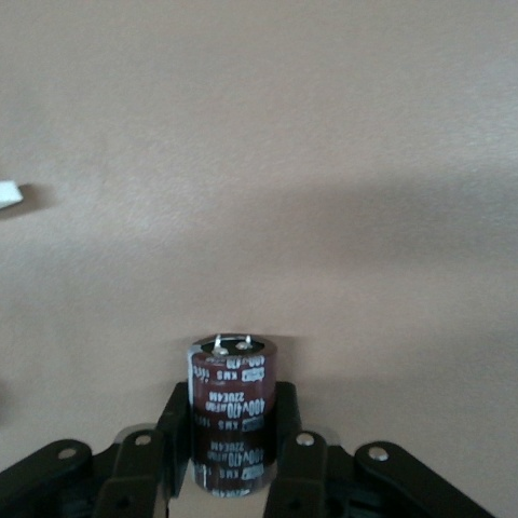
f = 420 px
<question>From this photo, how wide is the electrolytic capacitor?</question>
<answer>2.4 centimeters</answer>
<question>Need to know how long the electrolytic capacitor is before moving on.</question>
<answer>5.0 centimeters</answer>
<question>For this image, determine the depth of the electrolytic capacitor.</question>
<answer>12.6 centimeters</answer>
